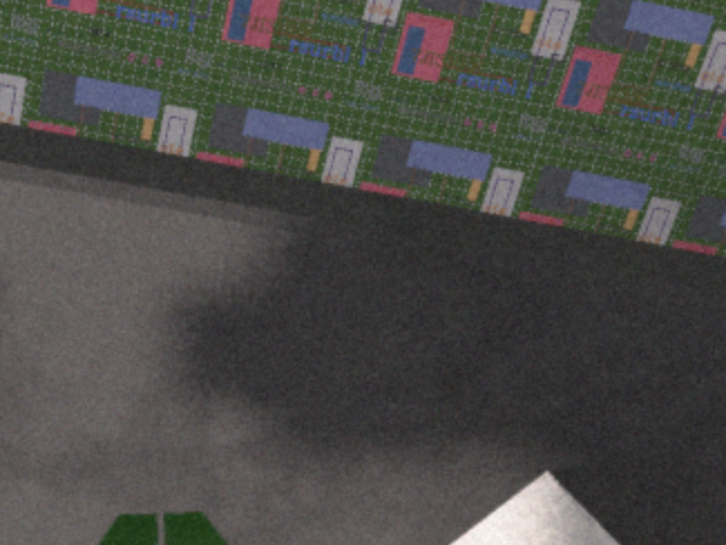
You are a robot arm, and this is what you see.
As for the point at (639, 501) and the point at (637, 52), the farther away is the point at (637, 52).
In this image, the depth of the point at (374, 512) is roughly 0.150 meters.
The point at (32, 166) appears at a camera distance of 0.121 meters.
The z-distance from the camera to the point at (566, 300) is 0.144 meters.
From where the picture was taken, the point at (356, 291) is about 0.136 meters away.
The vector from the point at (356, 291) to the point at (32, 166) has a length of 0.050 meters.
